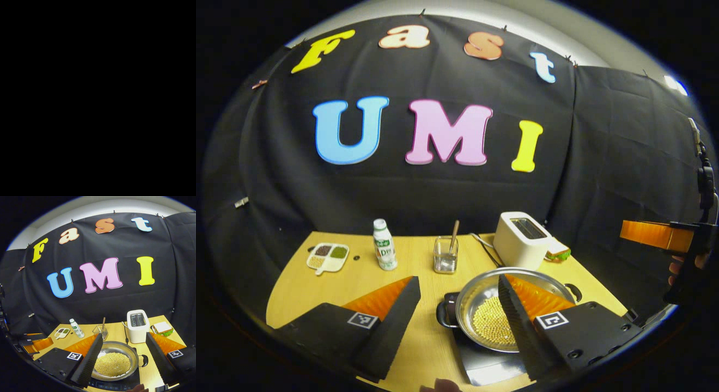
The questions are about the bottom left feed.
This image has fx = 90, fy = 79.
Q: Report the depth value at the point at (178, 322).
A: 637 mm.
Q: Is the point at (127, 342) less than 280 mm out from the lens?
A: No
Q: Any idea how far the point at (151, 330) is from the point at (77, 274)?
A: That's roughly 869 mm.
Q: Work out whether the point at (151, 330) or the point at (77, 274) is the more distant one.
A: The point at (77, 274).
Q: camera to the point at (59, 290) distance pls
A: It's about 907 mm away.
Q: Find the depth of the point at (77, 302).
A: Maybe 936 mm.
Q: What's the distance to the point at (58, 316) from the camera position?
A: Roughly 983 mm.
Q: How long would a straight line from the point at (178, 322) to the point at (127, 342) be?
A: The distance is about 760 mm.
